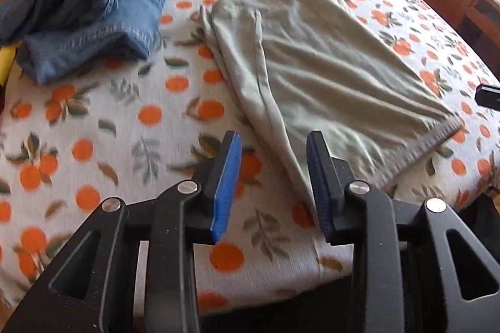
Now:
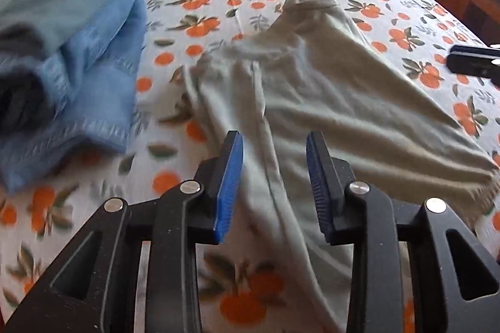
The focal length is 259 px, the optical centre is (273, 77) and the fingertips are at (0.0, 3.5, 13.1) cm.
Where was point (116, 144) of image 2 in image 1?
[144, 46]
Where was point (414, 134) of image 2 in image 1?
[379, 75]
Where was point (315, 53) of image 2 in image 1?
[305, 11]
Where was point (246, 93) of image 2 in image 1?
[248, 29]
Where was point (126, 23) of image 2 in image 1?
out of view
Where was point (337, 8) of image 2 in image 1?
out of view
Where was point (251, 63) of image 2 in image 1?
[254, 11]
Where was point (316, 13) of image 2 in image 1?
out of view
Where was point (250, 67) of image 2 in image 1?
[254, 13]
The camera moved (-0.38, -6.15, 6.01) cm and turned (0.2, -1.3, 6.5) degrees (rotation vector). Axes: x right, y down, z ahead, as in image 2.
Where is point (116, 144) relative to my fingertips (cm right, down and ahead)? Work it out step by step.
Match in image 1: (144, 46)
Lens distortion: too large to triangulate
Depth ≈ 15.8 cm
Right of the camera ≈ -11.3 cm
Down from the camera ≈ 4.8 cm
From the fingertips = (right, down, depth) − fingertips = (-11.3, 4.8, 15.8) − (0.0, 3.5, 13.1) = (-11.3, 1.3, 2.7) cm
Would closing now pinch that exact spot? no
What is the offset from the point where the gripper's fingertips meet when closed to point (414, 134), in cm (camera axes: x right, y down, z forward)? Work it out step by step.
Match in image 1: (379, 75)
Lens distortion: too large to triangulate
Depth ≈ 19.4 cm
Right of the camera ≈ 12.0 cm
Down from the camera ≈ 4.8 cm
From the fingertips = (right, down, depth) − fingertips = (12.0, 4.8, 19.4) − (0.0, 3.5, 13.1) = (12.0, 1.3, 6.3) cm
Would closing now pinch that exact spot? no
